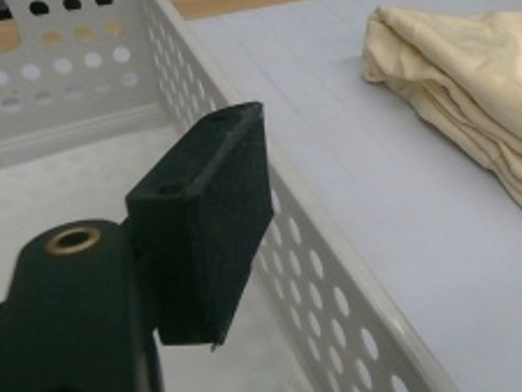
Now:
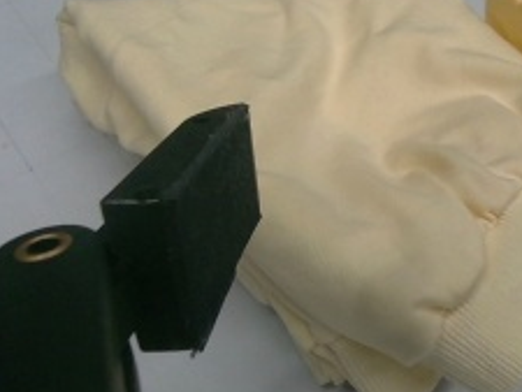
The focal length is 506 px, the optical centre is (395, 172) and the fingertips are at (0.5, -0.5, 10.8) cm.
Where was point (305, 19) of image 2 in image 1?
[502, 31]
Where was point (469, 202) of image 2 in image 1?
out of view
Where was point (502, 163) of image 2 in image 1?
out of view
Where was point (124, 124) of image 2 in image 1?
[408, 65]
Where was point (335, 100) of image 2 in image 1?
out of view
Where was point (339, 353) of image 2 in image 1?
out of view
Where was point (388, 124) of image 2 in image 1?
out of view
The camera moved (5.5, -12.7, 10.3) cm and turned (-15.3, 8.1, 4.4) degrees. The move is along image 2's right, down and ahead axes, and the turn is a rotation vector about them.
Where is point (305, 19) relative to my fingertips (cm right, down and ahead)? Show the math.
Same point in image 1: (502, 31)
Lens distortion: small
With the camera's turn undone = (502, 31) rotated by (15.3, -8.1, -4.4) degrees = (419, -132)
Parallax in y = -132 - 19 = -151 px
Pixels from centre = -132 - 172 = -304 px
Depth = (focal length * move down - pixels from centre * move ahead) / parallax = (506 * (-12.7) - (-304) * 10.3) / (-151) = (-6426.2 - (-3131.2)) / (-151) = -3295 / (-151) = 21.8 cm
Right of the camera = (x - centre x) * depth / focal length = (305 - 395) * 21.8 / 506 = -3.9 cm
Down from the camera = (y - centre y) * depth / focal length = (19 - 172) * 21.8 / 506 = -6.6 cm
From the fingertips = (right, down, depth) - fingertips = (-3.9, -6.6, 21.8) - (0.5, -0.5, 10.8) = (-4.4, -6.1, 11.0) cm
Between the fingers? no
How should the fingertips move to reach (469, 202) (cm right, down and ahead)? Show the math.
Same point in image 1: out of view, so can't triangulate
Estimated depth: about 15.8 cm
Right of the camera = (x - centre x) * depth / focal length = (469 - 395) * 15.8 / 506 = 2.3 cm
Down from the camera = (y - centre y) * depth / focal length = (202 - 172) * 15.8 / 506 = 0.9 cm
From the fingertips = (right, down, depth) - fingertips = (2.3, 0.9, 15.8) - (0.5, -0.5, 10.8) = (1.8, 1.4, 5.0) cm
Between the fingers? no
